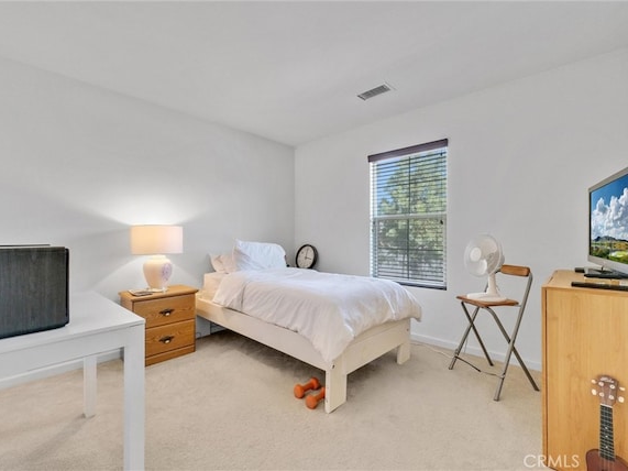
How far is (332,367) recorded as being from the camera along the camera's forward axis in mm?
1876

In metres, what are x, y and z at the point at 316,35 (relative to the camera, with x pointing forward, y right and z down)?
(1.99, 0.02, -1.35)

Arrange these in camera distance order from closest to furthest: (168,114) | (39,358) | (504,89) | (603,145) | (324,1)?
(39,358)
(324,1)
(603,145)
(504,89)
(168,114)

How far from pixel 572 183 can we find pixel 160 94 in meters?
3.70

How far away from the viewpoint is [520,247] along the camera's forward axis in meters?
2.48

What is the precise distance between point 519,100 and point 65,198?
398 centimetres

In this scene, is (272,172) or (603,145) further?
(272,172)

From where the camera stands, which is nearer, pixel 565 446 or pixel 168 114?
pixel 565 446

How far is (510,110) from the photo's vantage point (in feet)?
8.26

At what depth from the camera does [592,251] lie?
182cm

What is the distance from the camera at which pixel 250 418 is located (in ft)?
6.01

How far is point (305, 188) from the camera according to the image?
432 centimetres

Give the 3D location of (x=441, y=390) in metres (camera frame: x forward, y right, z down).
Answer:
(2.10, 0.93, 1.12)

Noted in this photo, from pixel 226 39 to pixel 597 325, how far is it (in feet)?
8.76

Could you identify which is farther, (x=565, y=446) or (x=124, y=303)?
(x=124, y=303)

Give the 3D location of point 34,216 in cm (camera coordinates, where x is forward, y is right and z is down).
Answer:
(248, -222, -15)

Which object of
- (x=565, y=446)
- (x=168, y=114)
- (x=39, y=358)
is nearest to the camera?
(x=39, y=358)

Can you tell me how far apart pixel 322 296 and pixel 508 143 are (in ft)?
7.00

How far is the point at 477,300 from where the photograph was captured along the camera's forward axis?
81.6 inches

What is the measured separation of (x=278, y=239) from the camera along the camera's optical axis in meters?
4.28

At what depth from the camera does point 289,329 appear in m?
2.21

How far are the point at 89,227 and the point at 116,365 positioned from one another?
48.8 inches

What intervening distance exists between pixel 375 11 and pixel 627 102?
1.96 metres
